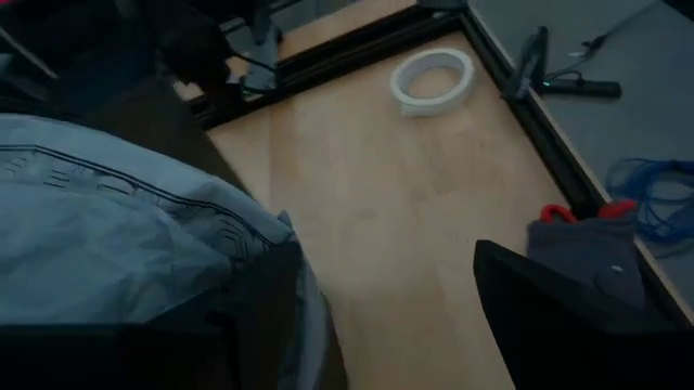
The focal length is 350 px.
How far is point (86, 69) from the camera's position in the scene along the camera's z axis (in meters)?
1.40

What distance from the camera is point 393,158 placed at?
40.7 cm

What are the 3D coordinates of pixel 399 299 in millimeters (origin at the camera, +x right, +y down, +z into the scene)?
(44, 92, 317)

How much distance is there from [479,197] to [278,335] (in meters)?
0.30

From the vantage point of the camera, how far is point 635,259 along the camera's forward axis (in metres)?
0.23

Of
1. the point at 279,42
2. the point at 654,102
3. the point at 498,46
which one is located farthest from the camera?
the point at 654,102

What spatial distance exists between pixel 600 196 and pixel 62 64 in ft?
6.67

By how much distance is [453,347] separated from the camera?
28.2 centimetres

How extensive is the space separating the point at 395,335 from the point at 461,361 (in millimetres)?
57

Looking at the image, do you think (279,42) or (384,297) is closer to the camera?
(384,297)

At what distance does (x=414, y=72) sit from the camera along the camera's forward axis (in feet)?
1.53

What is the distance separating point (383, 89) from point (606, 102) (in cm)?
108.6

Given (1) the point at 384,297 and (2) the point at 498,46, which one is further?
(2) the point at 498,46

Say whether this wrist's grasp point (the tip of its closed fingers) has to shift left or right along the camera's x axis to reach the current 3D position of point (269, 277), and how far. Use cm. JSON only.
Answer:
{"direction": "left", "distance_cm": 2.9}

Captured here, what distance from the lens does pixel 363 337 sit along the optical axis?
310 millimetres

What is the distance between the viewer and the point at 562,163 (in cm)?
31.9

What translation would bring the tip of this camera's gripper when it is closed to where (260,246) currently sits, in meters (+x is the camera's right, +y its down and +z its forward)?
(-0.040, -0.003, 0.006)

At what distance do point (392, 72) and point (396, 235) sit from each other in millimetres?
252

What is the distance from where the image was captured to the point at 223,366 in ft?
0.20

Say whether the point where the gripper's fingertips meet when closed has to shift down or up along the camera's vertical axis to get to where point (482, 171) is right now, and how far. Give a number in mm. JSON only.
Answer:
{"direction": "up", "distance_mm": 45}

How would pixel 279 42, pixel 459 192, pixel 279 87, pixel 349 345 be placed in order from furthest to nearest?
pixel 279 42
pixel 279 87
pixel 459 192
pixel 349 345

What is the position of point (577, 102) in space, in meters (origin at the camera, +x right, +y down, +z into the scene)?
(0.788, -0.332, 1.209)

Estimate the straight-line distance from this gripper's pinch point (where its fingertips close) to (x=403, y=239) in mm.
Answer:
243

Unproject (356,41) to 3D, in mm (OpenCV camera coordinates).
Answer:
(9, -242, 544)

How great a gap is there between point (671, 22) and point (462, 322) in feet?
5.25

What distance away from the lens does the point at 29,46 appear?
151.1cm
